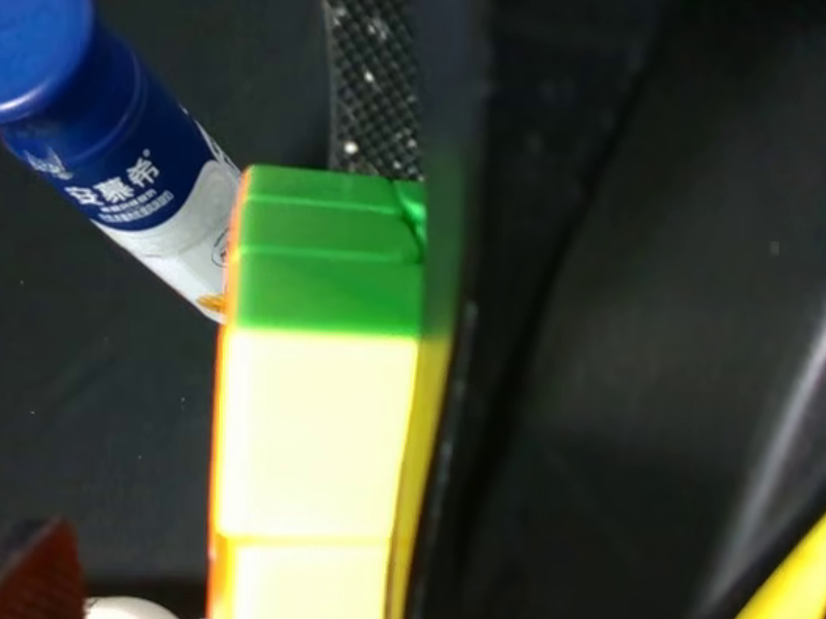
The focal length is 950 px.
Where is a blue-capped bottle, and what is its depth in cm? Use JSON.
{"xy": [25, 61], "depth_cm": 24.2}
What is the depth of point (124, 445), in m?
0.414
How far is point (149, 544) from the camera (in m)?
0.396
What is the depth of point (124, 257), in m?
0.446
